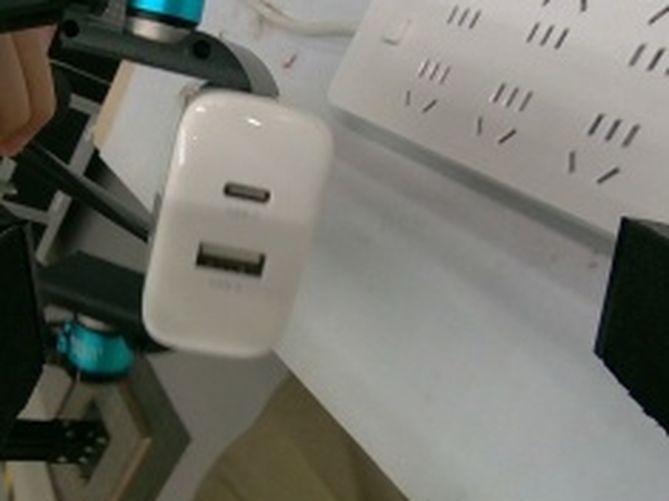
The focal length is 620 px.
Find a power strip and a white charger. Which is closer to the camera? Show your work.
Power strip: at (630, 86), depth: about 20.2 cm
White charger: at (240, 200), depth: about 11.3 cm
Compare the depths: 11.3 < 20.2
Closer to the camera: white charger
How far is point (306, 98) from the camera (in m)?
0.371
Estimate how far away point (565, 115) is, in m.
0.218
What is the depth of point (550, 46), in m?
0.228
